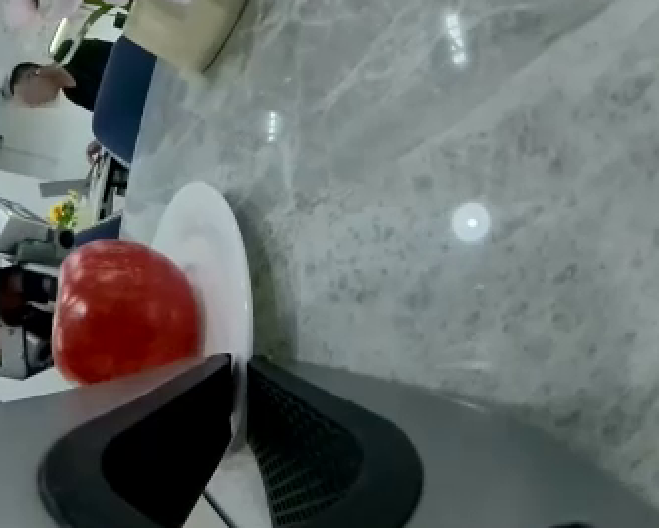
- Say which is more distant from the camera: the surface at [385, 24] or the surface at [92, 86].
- The surface at [92, 86].
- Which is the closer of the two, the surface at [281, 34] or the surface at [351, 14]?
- The surface at [351, 14].
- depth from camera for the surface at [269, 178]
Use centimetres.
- Approx. 13 centimeters.
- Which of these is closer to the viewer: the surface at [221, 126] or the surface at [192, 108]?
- The surface at [221, 126].
